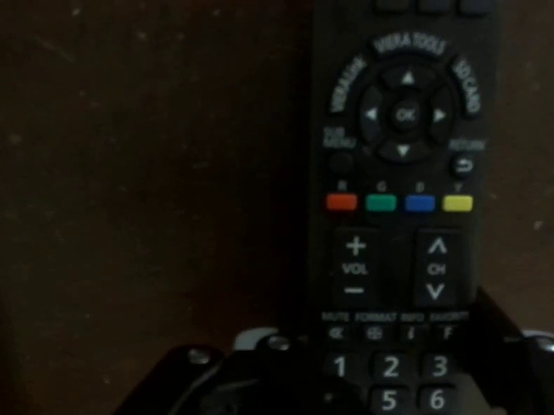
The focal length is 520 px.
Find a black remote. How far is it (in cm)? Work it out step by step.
Position in the image: (404, 51)
Opposite edges: (310, 210), (479, 216)
Apparent span = √((479 − 310)² + (216 − 210)²) = 169 px
Physical span ≈ 4.7 cm
Depth = focal length × physical span / apparent span = 520 × 4.7 / 169 = 14.5 cm
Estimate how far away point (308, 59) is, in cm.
16.4
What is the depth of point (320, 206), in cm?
14.0
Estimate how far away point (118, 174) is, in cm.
16.4
